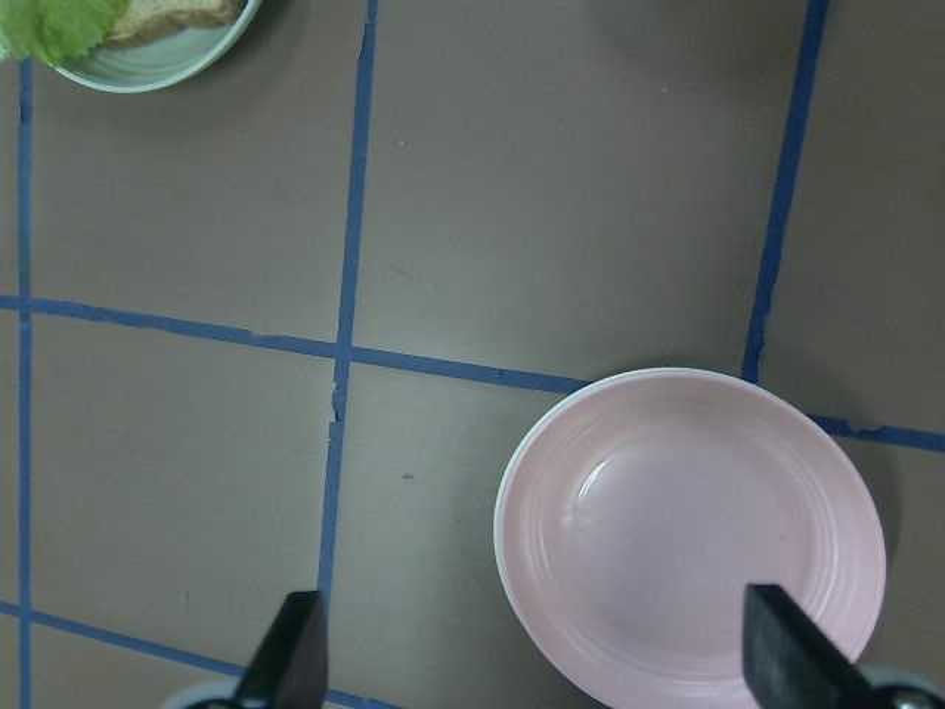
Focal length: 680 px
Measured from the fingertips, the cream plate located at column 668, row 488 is 10.1 inches away.
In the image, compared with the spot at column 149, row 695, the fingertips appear higher.
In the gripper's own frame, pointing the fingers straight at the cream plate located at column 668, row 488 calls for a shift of 3.8 inches to the right and 1.8 inches down.
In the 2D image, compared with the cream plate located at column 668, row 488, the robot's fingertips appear lower.
